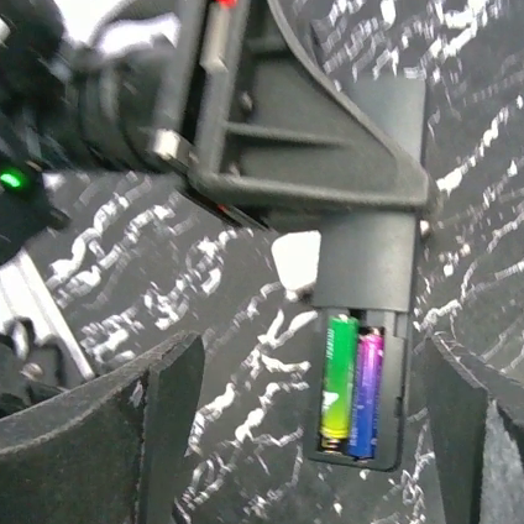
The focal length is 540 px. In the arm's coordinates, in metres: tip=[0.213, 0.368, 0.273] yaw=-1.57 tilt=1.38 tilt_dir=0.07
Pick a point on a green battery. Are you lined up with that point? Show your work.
Green battery: pixel (342, 330)
Spot straight below the gripper: (360, 390)
Offset right in the image ≈ -0.003 m
Offset up in the image ≈ 0.020 m
Image right, in the arm's axes = (cos(yaw), sin(yaw)) = (cos(-1.57), sin(-1.57)) = (0.001, -1.000)
Image up, in the arm's axes = (-sin(yaw), cos(yaw)) = (1.000, 0.001)
Move = offset right × image right + offset up × image up = -0.003 × (0.001, -1.000) + 0.020 × (1.000, 0.001) = (0.020, 0.003) m
New position = tip + move = (0.213, 0.368) + (0.020, 0.003) = (0.233, 0.371) m
Distance to move = √(0.020² + 0.003²) = 0.02022 m
Lined up (within 0.02 m)? 0.02022 ≥ 0.02, so no
